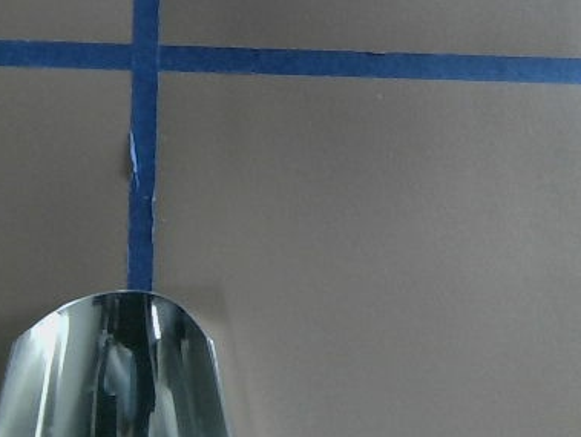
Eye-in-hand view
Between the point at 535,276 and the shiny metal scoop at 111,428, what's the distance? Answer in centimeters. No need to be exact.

About 17 cm, straight-line.

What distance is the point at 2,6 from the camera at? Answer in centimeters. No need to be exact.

27 cm.

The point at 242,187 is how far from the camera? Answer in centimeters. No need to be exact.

About 28 cm.

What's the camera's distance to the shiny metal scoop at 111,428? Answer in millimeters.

That's 262 mm.

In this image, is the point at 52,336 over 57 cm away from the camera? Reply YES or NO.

NO

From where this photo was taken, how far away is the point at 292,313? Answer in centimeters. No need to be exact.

The point at 292,313 sits about 28 cm away.

